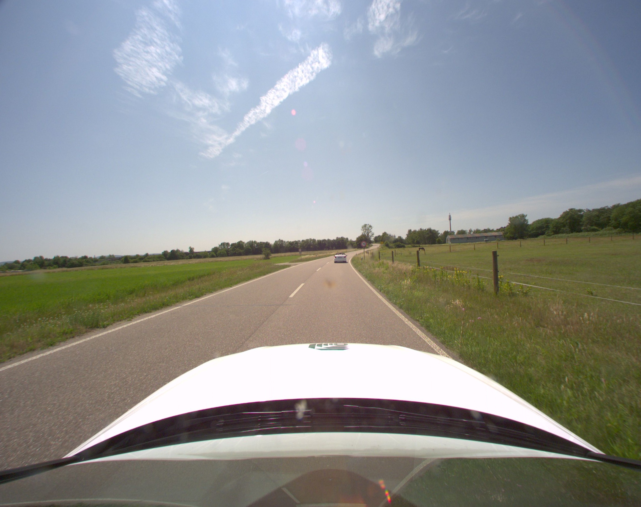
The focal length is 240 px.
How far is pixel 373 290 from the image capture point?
9712mm

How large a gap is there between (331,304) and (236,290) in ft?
17.3

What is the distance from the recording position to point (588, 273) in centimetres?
1182

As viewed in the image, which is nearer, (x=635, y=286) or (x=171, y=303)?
(x=171, y=303)

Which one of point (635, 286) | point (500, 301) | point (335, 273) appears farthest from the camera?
point (335, 273)

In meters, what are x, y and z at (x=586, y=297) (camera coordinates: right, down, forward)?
(7.72, 1.31, 7.07)

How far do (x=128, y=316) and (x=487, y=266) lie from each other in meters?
20.8

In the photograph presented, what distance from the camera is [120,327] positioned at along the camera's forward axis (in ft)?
17.4

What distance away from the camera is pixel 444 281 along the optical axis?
347 inches

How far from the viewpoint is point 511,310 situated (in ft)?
17.6

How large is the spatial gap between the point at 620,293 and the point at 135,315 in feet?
45.6

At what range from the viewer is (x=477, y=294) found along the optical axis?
6957mm

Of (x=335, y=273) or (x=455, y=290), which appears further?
(x=335, y=273)

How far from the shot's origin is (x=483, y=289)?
7360 mm

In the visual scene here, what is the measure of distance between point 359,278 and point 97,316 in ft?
36.2

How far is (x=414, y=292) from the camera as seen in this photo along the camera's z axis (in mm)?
7848

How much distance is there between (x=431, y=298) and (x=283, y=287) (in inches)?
256

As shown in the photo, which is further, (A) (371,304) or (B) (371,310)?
(A) (371,304)

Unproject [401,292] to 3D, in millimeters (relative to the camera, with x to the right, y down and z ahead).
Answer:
(2518, 1325, 7864)

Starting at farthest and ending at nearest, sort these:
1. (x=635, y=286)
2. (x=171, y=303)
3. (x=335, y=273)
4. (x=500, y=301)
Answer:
(x=335, y=273)
(x=635, y=286)
(x=171, y=303)
(x=500, y=301)

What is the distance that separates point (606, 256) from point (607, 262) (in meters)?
7.76

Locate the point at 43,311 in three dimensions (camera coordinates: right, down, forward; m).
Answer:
(-11.72, 2.44, 9.98)

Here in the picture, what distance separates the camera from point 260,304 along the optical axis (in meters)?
7.45
